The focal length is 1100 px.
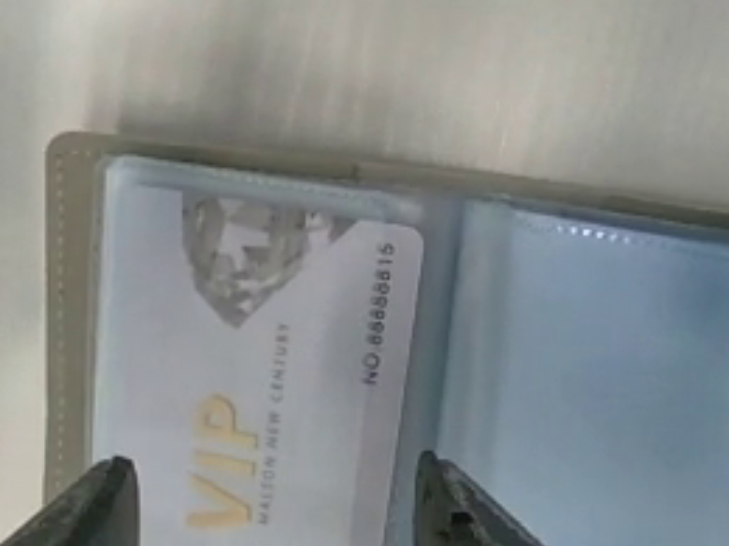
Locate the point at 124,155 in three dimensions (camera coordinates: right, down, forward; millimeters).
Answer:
(-46, -22, 208)

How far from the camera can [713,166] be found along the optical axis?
173mm

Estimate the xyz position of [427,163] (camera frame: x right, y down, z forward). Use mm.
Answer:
(10, -18, 190)

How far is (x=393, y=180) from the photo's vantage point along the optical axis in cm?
19.2

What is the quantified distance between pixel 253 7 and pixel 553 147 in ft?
0.20

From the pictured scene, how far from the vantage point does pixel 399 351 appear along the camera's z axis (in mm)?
186

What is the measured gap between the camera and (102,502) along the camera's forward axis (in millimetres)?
120

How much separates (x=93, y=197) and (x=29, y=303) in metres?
0.03

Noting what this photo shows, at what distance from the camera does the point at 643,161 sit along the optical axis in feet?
0.58

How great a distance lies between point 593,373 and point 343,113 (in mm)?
63

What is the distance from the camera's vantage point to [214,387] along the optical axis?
20.2 cm

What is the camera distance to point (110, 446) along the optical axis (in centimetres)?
21.6

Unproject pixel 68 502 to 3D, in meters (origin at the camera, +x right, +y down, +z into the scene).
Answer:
(-0.033, 0.026, 0.120)

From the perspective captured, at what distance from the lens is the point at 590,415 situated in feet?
0.57

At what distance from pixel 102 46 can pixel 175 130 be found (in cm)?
2.2

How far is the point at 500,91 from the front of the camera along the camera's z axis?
0.601ft

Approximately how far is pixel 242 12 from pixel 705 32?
7.9 centimetres
